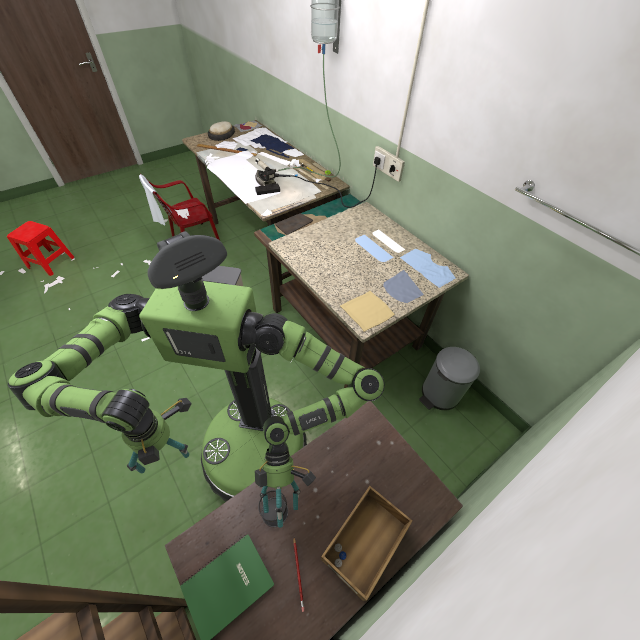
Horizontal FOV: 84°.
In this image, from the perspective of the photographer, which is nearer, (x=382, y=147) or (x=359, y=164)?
(x=382, y=147)

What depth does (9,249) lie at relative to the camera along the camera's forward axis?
10.325 ft

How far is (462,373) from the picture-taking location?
6.616 ft

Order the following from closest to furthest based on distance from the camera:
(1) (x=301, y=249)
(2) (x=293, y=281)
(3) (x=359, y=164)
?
(1) (x=301, y=249) → (3) (x=359, y=164) → (2) (x=293, y=281)

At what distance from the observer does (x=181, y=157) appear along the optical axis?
4.267m

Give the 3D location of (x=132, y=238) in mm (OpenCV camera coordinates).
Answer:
(-1733, -753, 3287)

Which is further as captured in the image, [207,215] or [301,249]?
[207,215]

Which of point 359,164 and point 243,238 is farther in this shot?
point 243,238

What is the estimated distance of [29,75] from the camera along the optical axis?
3.147m

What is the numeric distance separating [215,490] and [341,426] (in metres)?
0.961

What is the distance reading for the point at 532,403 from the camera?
2.039 meters

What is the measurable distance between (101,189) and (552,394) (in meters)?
4.414

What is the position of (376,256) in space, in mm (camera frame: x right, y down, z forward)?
(328, -369, 2066)

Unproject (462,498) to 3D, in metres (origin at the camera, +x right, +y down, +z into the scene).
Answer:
(0.661, 0.828, 1.650)

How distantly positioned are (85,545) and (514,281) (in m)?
2.514

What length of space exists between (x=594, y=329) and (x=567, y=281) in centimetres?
24.2

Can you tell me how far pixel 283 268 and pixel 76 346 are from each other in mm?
2298

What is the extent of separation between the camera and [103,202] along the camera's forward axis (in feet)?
11.933

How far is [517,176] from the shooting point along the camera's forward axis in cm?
154.0

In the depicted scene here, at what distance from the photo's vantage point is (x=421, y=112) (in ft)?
5.843

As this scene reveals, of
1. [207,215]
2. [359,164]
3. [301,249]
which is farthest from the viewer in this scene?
[207,215]

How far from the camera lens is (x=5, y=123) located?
10.664ft

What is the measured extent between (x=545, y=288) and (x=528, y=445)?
0.765 metres
